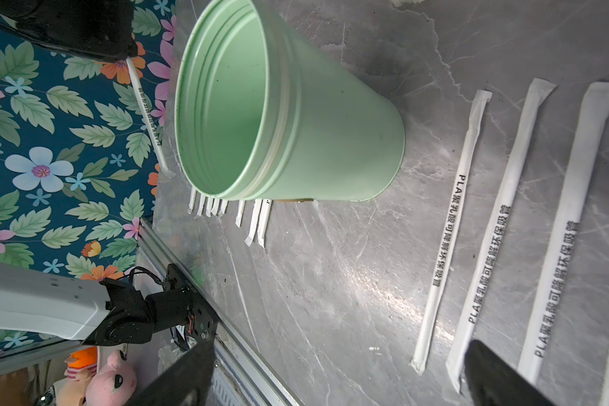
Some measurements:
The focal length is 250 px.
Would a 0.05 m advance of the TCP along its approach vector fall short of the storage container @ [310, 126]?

Yes

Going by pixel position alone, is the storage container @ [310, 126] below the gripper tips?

No

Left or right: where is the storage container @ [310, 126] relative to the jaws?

Left

